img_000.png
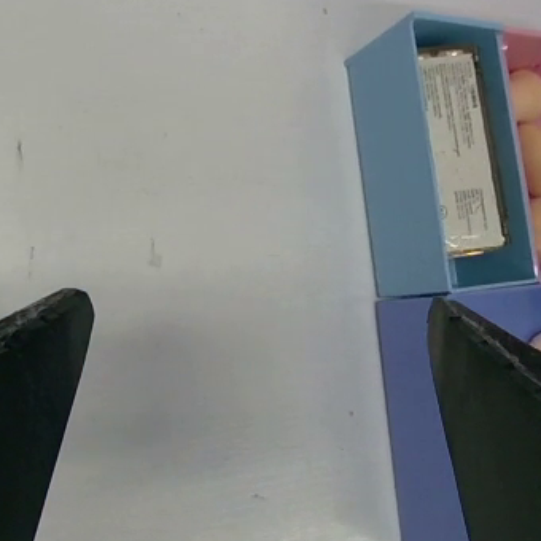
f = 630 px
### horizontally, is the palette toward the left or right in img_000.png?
right

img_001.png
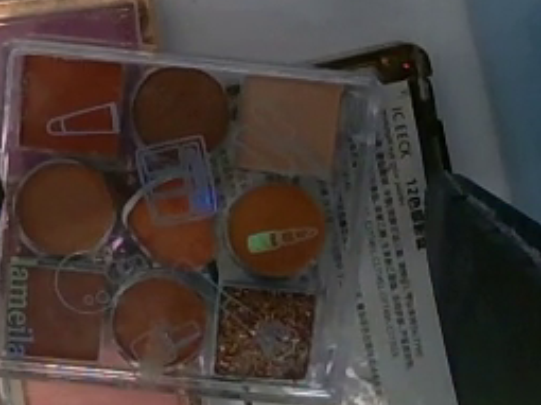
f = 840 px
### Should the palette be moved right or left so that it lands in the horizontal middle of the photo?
right

